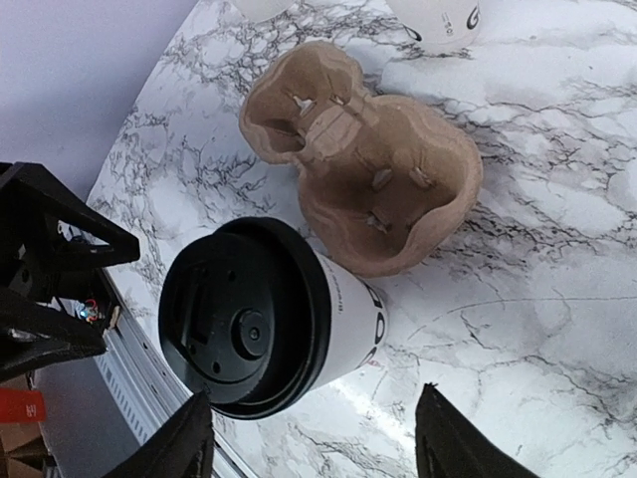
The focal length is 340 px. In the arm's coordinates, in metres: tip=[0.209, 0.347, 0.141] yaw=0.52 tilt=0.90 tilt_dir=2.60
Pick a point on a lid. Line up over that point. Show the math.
Lid: pixel (244, 306)
Where the gripper would land: (421, 369)
Offset right in the image ≈ -0.033 m
Offset up in the image ≈ 0.035 m
Image right, in the arm's axes = (cos(yaw), sin(yaw)) = (cos(0.52), sin(0.52)) = (0.868, 0.497)
Image up, in the arm's axes = (-sin(yaw), cos(yaw)) = (-0.497, 0.868)
Move = offset right × image right + offset up × image up = -0.033 × (0.868, 0.497) + 0.035 × (-0.497, 0.868) = (-0.046, 0.014) m
Target = tip + move = (0.209, 0.347) + (-0.046, 0.014) = (0.163, 0.361) m
Distance to move = √((-0.046)² + 0.014²) = 0.048 m
Lined up to begin with (within 0.02 m)? 0.048 ≥ 0.02, so no
